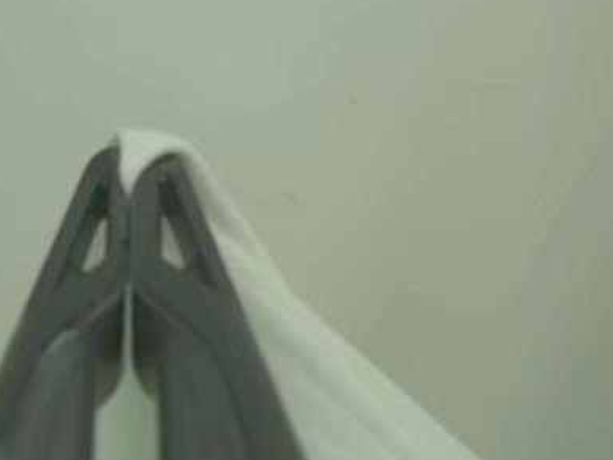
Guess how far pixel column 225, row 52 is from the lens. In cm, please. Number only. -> 55.5
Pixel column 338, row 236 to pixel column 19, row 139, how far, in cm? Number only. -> 27.2
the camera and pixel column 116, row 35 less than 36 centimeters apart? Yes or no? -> No
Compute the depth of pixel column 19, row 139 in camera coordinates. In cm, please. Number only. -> 47.2
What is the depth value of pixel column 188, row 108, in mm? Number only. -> 544
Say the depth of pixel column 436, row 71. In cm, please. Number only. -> 68.1
